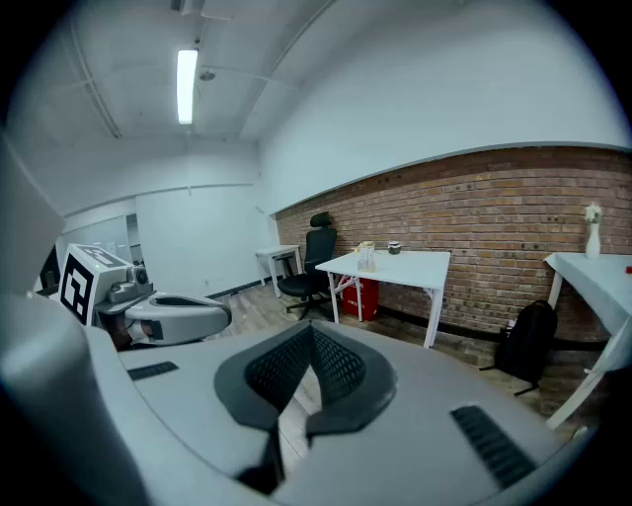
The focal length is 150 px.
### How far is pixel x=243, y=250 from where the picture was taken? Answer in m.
2.810 meters

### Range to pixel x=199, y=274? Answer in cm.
231.9 centimeters

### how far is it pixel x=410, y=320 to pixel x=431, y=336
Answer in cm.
73.0 centimeters

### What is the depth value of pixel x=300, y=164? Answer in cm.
188.2 centimeters

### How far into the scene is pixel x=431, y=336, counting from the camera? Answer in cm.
63.1 centimeters

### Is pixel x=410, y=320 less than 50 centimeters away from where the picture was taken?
no

